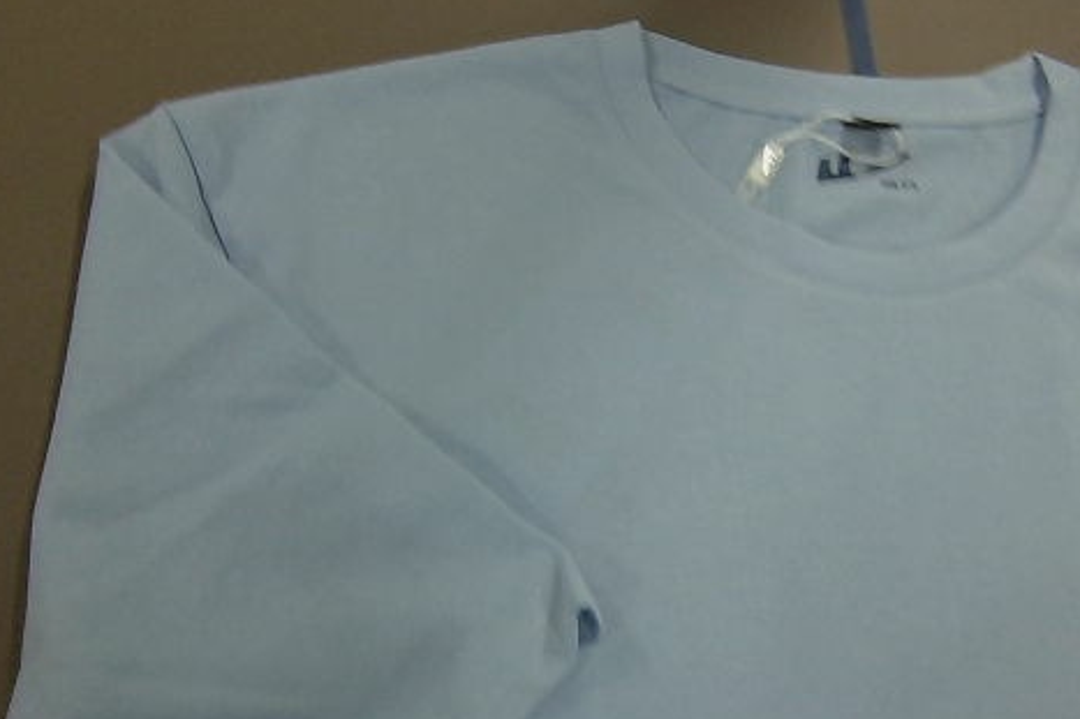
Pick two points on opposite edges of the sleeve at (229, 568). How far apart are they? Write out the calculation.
True size ≈ 14.3 cm
Edge pixels: (32, 523), (580, 649)
Size in the image = √((580 − 32)² + (649 − 523)²) = 562 px
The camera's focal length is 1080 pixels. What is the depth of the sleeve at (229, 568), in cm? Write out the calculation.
Distance from the camera = focal length × true size / size in the image = 1080 × 14.3 / 562 = 27.5 cm
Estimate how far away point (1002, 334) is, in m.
0.362
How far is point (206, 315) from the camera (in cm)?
30.5
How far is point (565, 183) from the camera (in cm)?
35.1
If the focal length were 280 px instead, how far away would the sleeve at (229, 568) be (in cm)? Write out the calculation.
Distance from the camera = focal length × true size / size in the image = 280 × 14.3 / 562 = 7.1 cm
